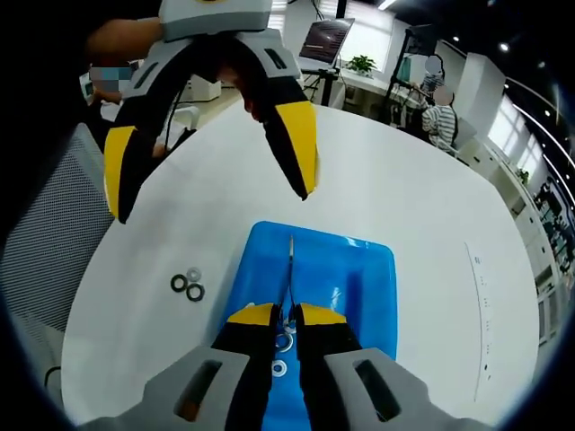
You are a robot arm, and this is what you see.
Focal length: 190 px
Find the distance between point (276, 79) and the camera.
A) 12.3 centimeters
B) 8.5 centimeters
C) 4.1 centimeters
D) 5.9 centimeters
B) 8.5 centimeters
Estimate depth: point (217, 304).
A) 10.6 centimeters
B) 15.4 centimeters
B) 15.4 centimeters
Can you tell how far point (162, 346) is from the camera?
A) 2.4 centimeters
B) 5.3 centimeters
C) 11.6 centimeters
C) 11.6 centimeters
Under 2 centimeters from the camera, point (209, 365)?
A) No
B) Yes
A) No
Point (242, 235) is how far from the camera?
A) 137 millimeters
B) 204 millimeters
B) 204 millimeters
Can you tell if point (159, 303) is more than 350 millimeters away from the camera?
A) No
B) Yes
A) No
